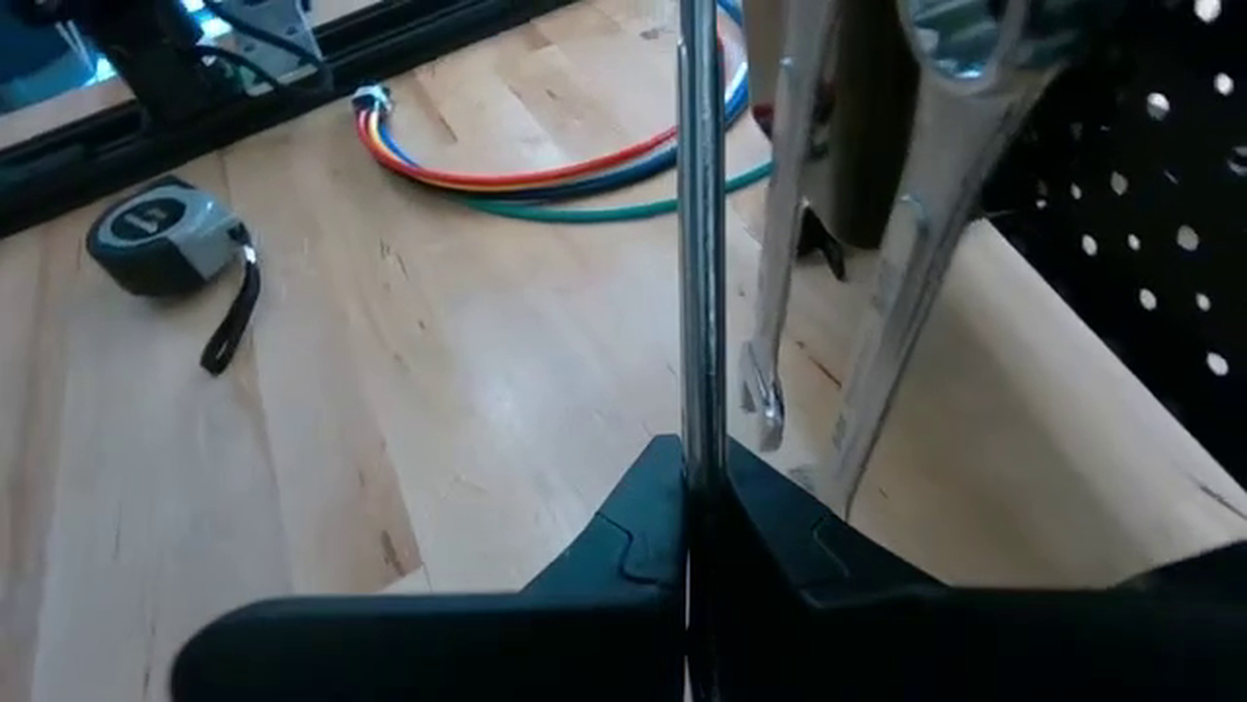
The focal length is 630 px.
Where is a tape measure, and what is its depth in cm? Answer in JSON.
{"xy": [166, 236], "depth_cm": 29.6}
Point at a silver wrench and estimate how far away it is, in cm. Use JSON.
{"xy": [994, 47], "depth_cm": 6.5}
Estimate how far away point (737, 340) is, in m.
0.246
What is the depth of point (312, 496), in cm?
23.4
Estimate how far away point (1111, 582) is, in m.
0.174
